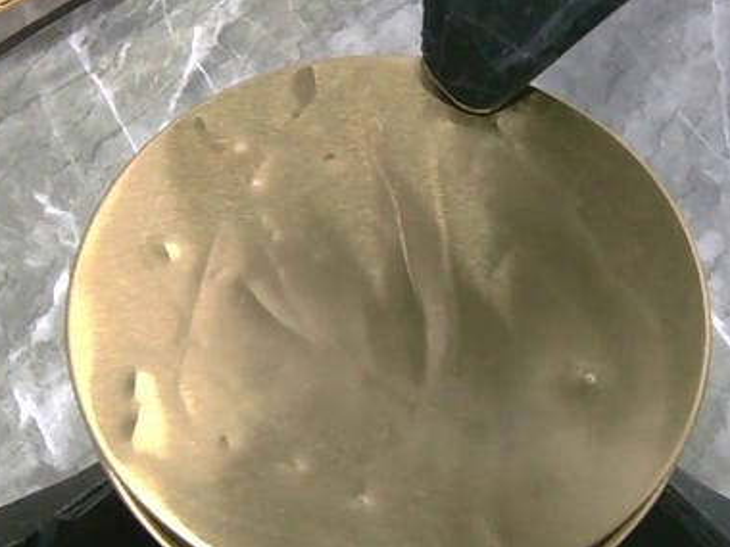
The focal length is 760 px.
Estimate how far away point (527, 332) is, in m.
0.094
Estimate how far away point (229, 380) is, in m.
0.090
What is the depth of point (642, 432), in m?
0.089
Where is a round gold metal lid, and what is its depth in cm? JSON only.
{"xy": [389, 331], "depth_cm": 9.3}
